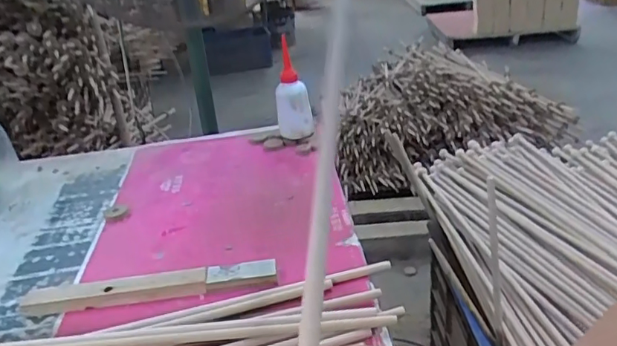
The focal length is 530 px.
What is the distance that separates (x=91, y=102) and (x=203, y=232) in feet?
2.90

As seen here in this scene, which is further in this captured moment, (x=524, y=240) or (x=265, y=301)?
(x=524, y=240)

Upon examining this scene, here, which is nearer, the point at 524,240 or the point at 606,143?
the point at 524,240

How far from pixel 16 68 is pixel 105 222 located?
2.477 feet

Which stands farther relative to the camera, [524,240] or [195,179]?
[195,179]

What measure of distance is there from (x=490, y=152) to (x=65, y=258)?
805 mm

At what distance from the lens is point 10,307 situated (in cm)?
61.7

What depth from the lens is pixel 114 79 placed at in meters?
1.53

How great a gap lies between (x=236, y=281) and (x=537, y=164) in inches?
28.71

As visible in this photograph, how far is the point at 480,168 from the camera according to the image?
103.1 centimetres

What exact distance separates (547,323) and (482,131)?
3.335 ft

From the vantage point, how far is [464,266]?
94.3 centimetres

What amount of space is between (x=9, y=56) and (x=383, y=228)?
1121 millimetres

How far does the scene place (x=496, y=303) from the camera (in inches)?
29.74

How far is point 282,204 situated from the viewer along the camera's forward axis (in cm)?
76.5

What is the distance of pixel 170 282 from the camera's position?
0.60m

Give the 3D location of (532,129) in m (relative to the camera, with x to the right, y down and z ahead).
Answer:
(0.751, -0.146, 1.773)

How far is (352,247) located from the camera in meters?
0.65

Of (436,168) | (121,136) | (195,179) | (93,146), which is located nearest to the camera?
(195,179)

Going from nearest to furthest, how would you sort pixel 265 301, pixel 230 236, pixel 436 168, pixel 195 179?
pixel 265 301 → pixel 230 236 → pixel 195 179 → pixel 436 168

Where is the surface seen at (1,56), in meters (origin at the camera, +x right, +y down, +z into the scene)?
(-0.748, -0.285, 1.287)

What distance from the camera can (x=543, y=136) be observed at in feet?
5.93

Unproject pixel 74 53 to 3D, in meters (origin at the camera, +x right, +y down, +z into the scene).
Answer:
(-0.597, -0.305, 1.350)
